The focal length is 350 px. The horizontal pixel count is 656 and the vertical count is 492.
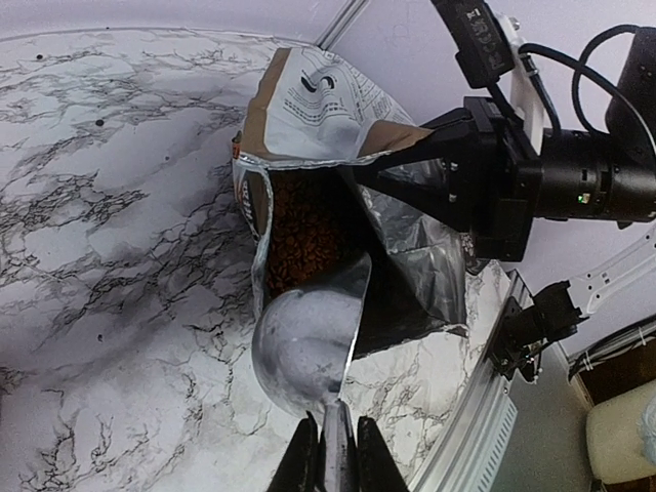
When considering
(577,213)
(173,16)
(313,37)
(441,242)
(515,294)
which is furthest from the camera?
(313,37)

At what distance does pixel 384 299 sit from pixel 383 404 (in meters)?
0.145

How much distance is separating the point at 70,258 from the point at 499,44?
321mm

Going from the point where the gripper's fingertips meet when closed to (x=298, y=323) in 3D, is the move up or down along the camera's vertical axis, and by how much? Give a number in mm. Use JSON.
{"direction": "up", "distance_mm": 29}

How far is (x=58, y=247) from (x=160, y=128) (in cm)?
18.5

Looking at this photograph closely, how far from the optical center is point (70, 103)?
0.921 feet

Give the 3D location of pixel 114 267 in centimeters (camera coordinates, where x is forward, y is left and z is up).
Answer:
(24.4, 18.0, -1.2)

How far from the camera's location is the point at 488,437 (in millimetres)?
392

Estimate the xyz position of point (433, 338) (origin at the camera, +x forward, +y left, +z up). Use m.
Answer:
(0.427, -0.127, -0.111)

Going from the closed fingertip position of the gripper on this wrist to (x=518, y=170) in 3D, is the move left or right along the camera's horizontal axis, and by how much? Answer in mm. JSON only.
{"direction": "right", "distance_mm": 85}

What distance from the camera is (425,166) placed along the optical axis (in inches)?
8.17

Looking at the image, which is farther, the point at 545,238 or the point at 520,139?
the point at 545,238

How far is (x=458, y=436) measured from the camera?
1.194 ft

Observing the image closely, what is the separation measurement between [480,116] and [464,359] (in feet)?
1.190

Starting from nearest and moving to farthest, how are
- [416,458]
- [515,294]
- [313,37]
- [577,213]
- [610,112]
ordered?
[610,112], [577,213], [416,458], [515,294], [313,37]

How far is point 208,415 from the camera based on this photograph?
0.231 m

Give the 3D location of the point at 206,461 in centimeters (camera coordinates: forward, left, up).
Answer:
(21.1, 9.4, -15.4)

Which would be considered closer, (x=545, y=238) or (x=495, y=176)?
(x=495, y=176)

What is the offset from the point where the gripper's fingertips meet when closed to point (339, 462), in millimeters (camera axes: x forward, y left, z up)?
(-21, 0, 4)

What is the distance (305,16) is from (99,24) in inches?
18.17

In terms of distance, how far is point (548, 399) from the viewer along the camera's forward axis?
0.542 m

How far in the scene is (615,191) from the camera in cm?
15.2

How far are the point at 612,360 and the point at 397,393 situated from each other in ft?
2.173

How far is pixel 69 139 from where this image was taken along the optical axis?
0.264 metres

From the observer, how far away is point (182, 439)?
0.690ft

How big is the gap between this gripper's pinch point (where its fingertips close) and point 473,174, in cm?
14.6

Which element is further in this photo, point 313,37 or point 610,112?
point 313,37
